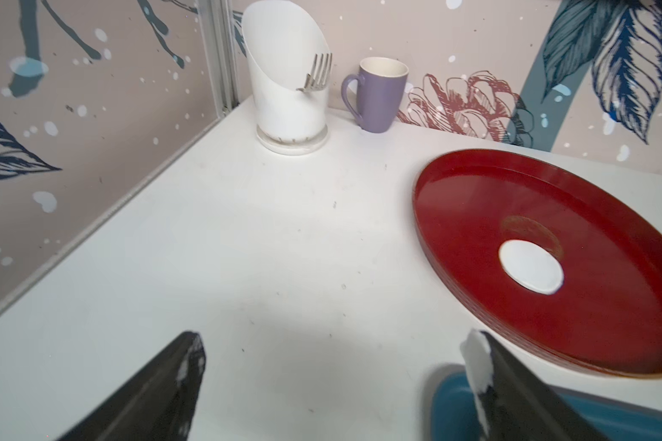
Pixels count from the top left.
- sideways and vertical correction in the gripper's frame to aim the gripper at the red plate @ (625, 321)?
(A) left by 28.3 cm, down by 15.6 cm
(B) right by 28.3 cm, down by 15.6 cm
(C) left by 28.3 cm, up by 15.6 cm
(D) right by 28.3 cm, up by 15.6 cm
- (B)
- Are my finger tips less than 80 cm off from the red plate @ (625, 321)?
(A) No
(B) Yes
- (B)
